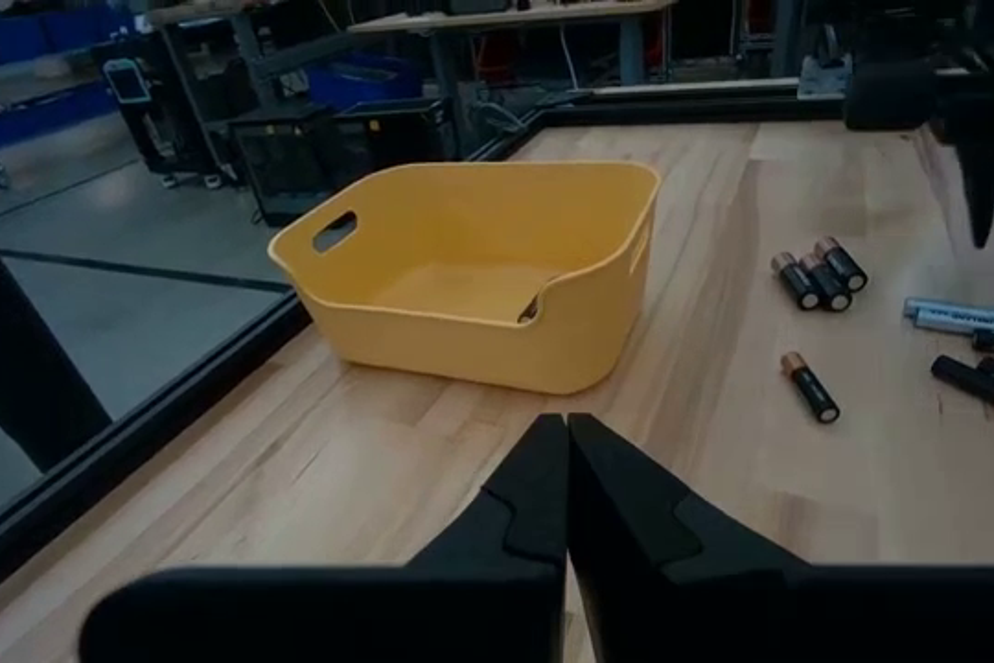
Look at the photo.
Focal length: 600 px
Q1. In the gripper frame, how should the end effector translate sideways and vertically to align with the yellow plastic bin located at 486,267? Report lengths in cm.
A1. 2.6cm left, 4.3cm down

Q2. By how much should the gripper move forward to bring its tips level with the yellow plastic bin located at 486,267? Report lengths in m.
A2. About 0.320m

